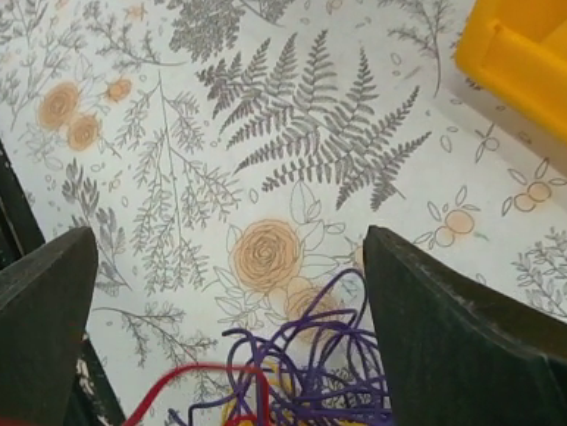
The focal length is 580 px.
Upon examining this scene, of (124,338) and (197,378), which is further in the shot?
(124,338)

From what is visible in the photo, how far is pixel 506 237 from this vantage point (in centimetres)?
26.8

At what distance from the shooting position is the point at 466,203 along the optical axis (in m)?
0.279

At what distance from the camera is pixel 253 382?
28.8cm

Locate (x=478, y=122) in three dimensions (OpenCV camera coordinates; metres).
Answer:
(0.095, -0.045, 0.290)

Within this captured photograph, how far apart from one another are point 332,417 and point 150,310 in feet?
0.387

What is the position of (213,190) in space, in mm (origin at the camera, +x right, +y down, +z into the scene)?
(-41, -14, 336)

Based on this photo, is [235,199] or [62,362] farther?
[235,199]

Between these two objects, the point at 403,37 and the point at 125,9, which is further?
the point at 125,9

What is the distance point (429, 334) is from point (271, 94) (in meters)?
0.258

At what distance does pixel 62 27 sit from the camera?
44.6 cm

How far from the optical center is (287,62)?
1.137ft

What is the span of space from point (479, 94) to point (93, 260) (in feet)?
0.725

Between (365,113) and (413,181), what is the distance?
0.048m

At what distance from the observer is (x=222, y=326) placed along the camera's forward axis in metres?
0.306

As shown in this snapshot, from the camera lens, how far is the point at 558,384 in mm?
65

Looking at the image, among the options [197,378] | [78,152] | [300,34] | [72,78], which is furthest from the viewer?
[72,78]

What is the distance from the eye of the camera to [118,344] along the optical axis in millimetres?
326

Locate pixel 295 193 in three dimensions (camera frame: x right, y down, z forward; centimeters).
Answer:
(0.6, -1.1, 31.5)

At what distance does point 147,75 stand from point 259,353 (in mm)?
207

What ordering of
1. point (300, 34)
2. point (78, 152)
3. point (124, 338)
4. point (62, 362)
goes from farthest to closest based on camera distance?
1. point (78, 152)
2. point (300, 34)
3. point (124, 338)
4. point (62, 362)

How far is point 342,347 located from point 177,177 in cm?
14.4

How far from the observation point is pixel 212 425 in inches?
11.44
